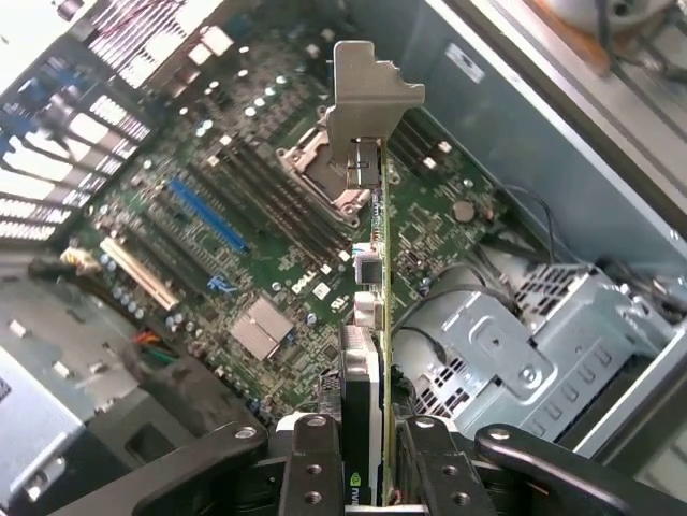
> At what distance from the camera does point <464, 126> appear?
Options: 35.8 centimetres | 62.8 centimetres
35.8 centimetres
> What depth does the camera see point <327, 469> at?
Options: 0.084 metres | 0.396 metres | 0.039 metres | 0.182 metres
0.084 metres
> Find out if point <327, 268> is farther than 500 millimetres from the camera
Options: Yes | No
No
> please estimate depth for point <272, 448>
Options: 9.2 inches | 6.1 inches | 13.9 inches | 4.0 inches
4.0 inches
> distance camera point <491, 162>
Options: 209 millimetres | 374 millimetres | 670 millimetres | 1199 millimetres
374 millimetres
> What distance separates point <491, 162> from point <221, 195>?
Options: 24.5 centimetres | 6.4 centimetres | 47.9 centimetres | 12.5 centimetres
24.5 centimetres
